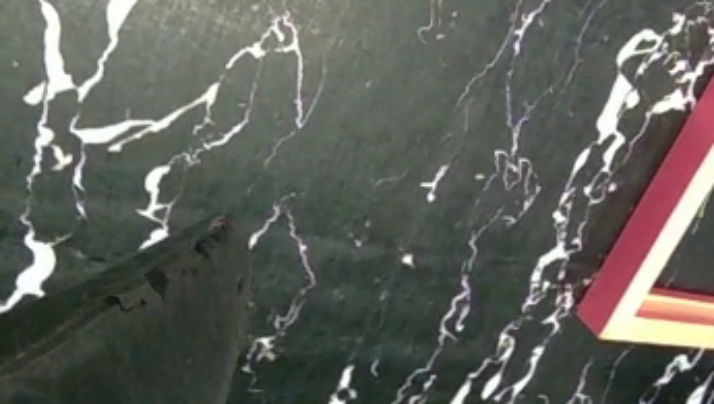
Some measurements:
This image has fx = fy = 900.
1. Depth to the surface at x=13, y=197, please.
0.282 m
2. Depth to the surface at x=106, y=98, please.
0.275 m
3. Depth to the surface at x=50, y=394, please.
0.096 m
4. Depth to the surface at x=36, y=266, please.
0.297 m
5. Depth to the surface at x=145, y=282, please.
0.118 m
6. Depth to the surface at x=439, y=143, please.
0.332 m
